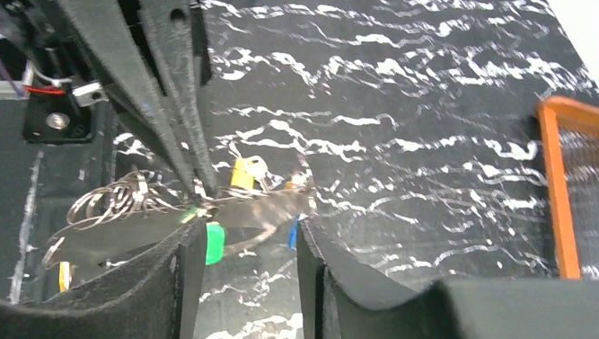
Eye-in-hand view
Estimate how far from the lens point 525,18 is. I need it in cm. approximately 68.2 cm
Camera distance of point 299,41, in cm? approximately 53.6 cm
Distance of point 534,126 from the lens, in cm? approximately 56.4 cm
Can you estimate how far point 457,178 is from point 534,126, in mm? approximately 169 mm
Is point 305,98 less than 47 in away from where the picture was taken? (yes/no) yes
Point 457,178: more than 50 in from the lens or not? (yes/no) no
